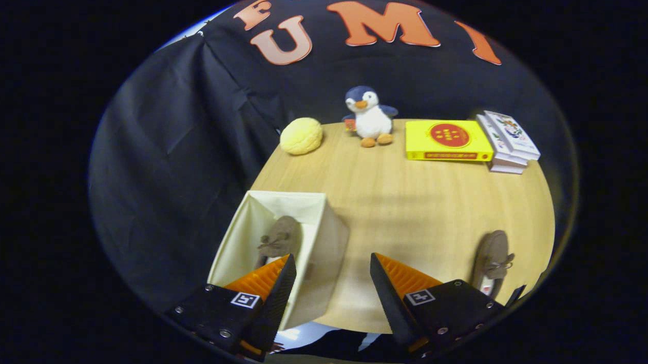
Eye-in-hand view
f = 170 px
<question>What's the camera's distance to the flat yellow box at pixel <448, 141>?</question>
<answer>36.7 centimetres</answer>
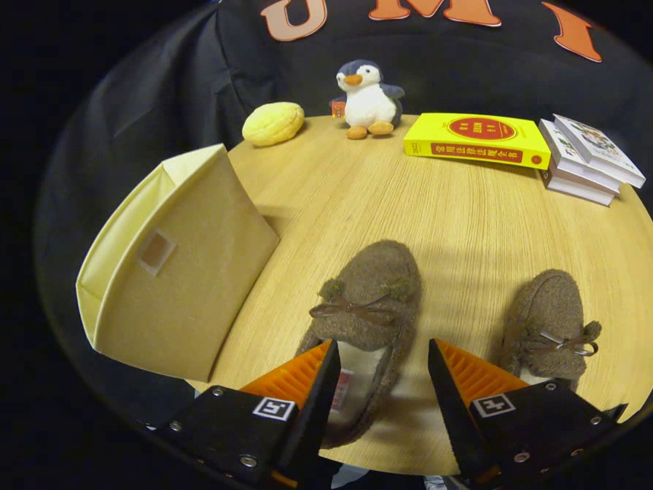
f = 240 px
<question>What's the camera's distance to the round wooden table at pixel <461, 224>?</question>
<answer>27.2 centimetres</answer>
